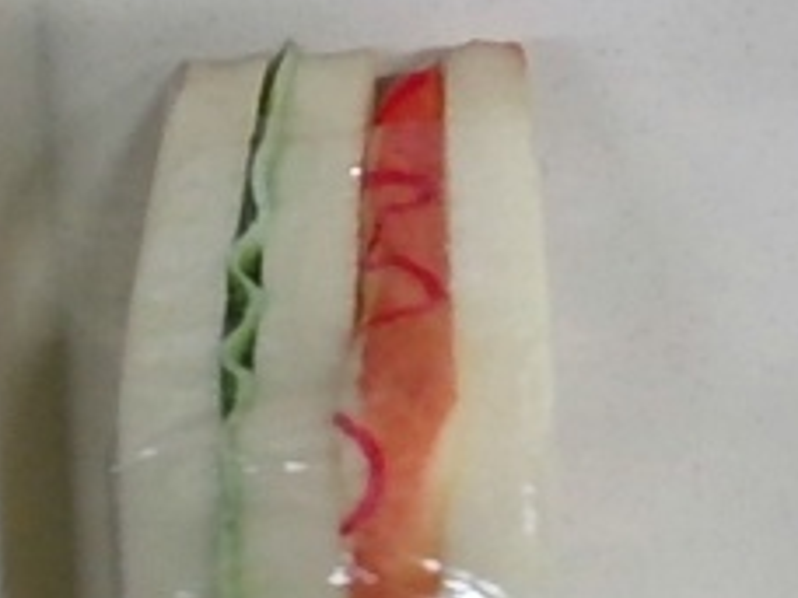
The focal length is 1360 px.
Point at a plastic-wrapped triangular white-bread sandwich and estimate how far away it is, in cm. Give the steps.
Location: (334, 365)
Edges: (120, 549), (537, 549)
Apparent size = 537 - 120 = 417 px
Actual size ≈ 4.2 cm
Distance from the camera = focal length * actual size / apparent size = 1360 * 4.2 / 417 = 13.7 cm
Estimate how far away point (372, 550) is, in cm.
13.3
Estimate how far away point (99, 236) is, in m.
0.194
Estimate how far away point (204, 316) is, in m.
0.146
